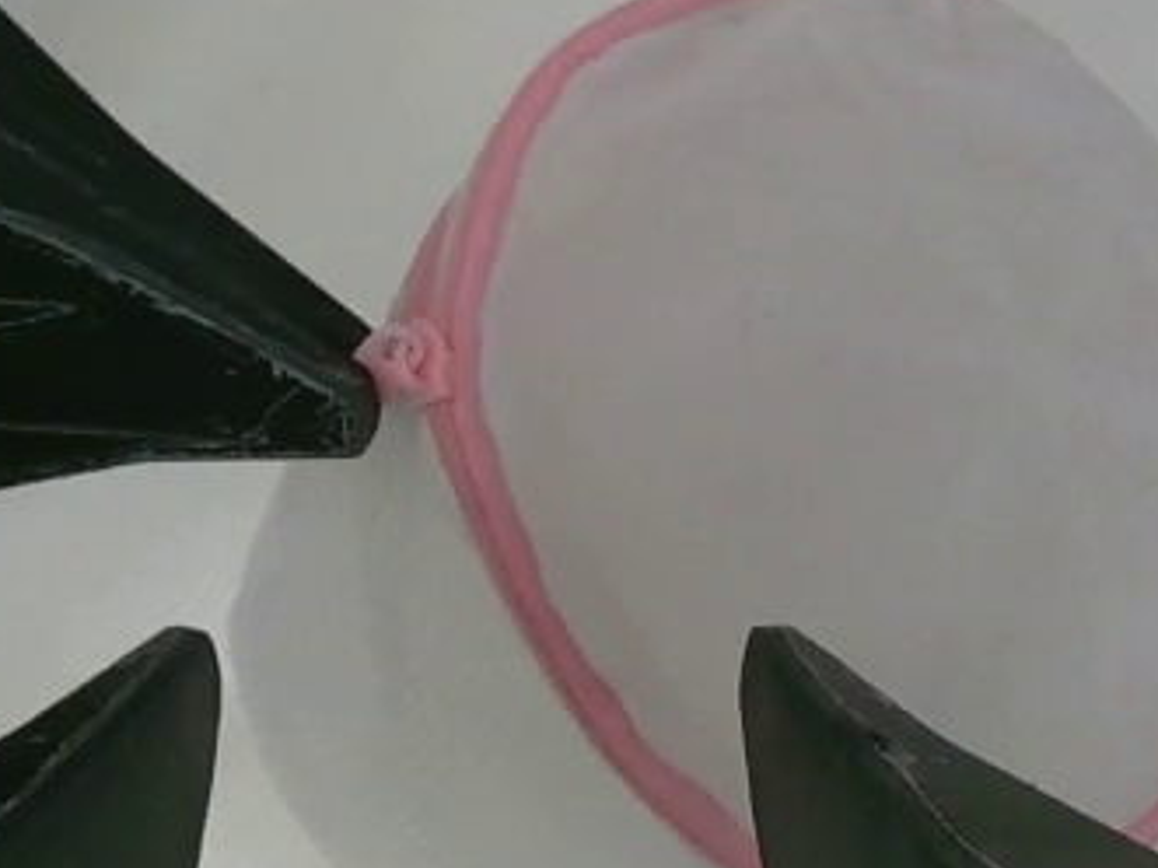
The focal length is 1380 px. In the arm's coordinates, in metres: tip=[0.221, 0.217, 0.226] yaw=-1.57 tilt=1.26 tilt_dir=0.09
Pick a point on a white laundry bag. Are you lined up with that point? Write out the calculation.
White laundry bag: pixel (816, 316)
Going straight down, the gripper lands at: (532, 699)
Offset right in the picture ≈ 0.038 m
Offset up in the picture ≈ 0.054 m
Picture right, in the arm's axes = (cos(yaw), sin(yaw)) = (cos(-1.57), sin(-1.57)) = (0.001, -1.000)
Picture up, in the arm's axes = (-sin(yaw), cos(yaw)) = (1.000, 0.001)
Move = offset right × picture right + offset up × picture up = 0.038 × (0.001, -1.000) + 0.054 × (1.000, 0.001) = (0.054, -0.038) m
Target = tip + move = (0.221, 0.217) + (0.054, -0.038) = (0.275, 0.179) m
Distance to move = √(0.054² + (-0.038)²) = 0.066 m
Lined up (within 0.02 m)? 0.066 ≥ 0.02, so no
